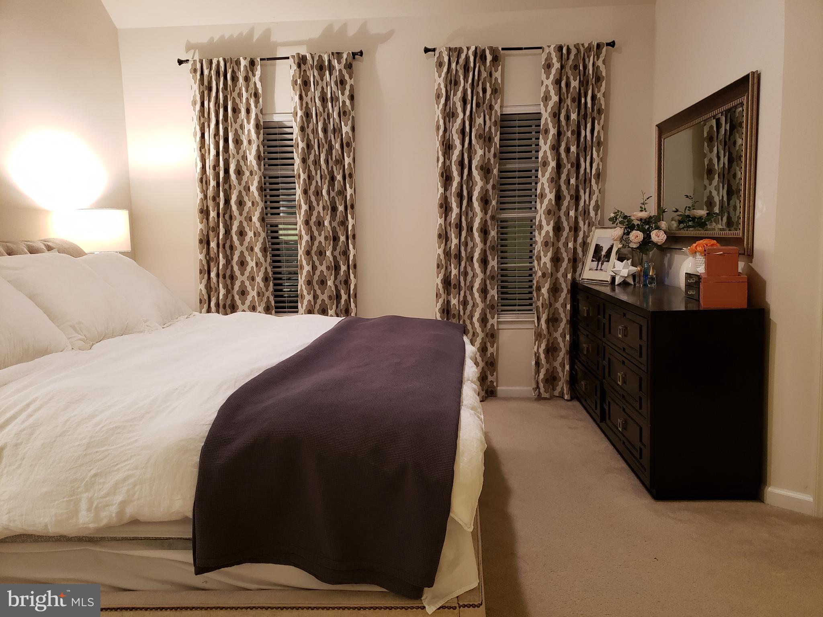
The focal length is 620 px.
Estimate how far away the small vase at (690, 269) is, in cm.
326.8
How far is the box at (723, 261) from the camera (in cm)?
277.7
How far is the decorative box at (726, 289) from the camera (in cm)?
277.5
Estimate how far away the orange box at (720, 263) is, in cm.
277.7
